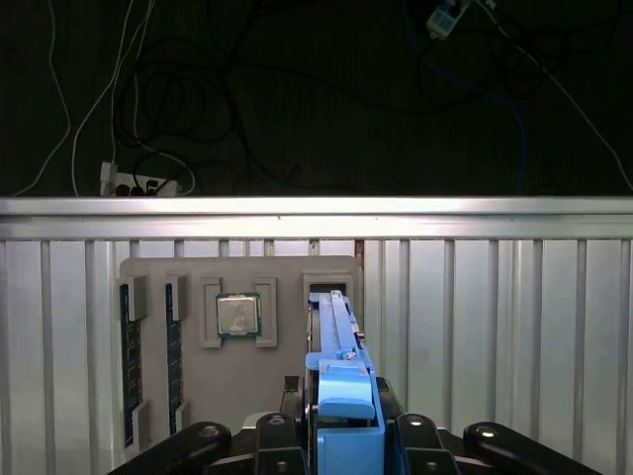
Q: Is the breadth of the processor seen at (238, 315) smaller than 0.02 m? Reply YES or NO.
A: NO
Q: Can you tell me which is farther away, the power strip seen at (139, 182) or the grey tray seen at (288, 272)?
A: The power strip
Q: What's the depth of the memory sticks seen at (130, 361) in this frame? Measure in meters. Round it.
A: About 0.32 m
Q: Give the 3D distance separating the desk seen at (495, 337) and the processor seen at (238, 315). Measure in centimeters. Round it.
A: About 23 cm
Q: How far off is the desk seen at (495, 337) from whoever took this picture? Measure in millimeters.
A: About 352 mm
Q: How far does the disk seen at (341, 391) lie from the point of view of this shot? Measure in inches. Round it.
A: About 5 in
